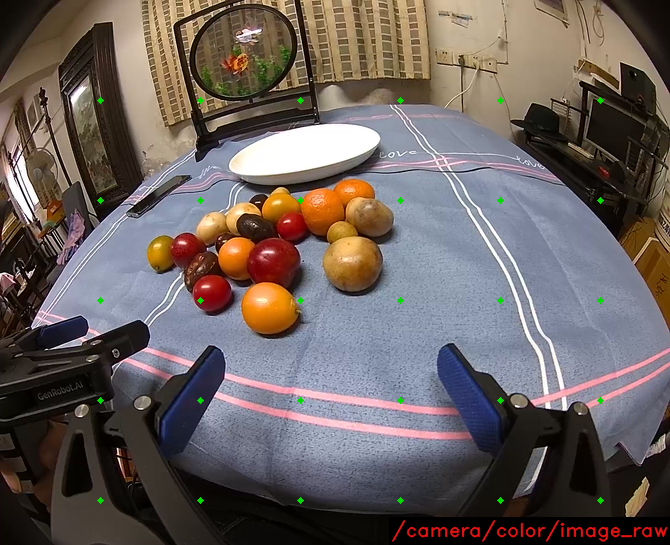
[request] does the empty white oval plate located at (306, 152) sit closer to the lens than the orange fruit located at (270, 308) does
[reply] no
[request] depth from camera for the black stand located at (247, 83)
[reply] 52.5 centimeters
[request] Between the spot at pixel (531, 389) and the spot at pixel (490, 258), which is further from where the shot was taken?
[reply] the spot at pixel (490, 258)
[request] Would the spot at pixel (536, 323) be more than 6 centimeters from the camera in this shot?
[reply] yes
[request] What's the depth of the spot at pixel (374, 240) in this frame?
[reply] 23.7 centimeters
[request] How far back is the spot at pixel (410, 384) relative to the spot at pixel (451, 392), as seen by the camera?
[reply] 3.6 centimeters
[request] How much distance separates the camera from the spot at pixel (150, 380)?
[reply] 13.5 centimeters
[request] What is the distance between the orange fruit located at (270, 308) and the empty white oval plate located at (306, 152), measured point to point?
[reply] 36.3 centimeters
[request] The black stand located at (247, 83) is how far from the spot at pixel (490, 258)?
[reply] 69.8 centimeters
